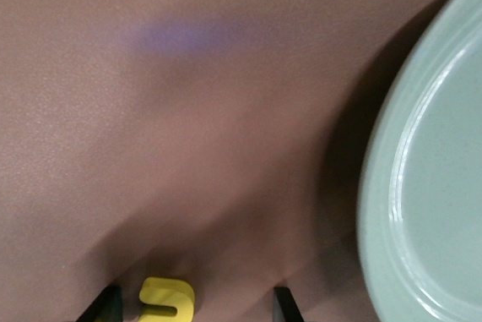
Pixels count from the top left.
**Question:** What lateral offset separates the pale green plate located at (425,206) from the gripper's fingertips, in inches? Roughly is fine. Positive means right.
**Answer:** +4

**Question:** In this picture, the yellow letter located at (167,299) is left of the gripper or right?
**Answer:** left

